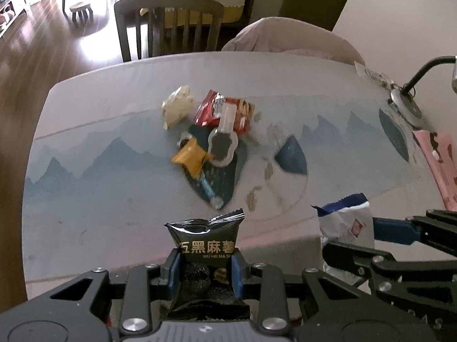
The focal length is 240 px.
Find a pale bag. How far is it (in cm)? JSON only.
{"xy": [177, 105], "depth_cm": 40.7}
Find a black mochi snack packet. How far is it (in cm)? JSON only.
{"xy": [206, 240], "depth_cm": 14.2}
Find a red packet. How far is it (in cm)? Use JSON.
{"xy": [209, 110], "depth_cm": 43.5}
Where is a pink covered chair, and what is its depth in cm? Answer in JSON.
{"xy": [287, 37], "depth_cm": 67.4}
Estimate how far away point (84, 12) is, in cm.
184.1
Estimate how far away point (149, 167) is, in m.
0.400
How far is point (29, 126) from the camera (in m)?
1.294
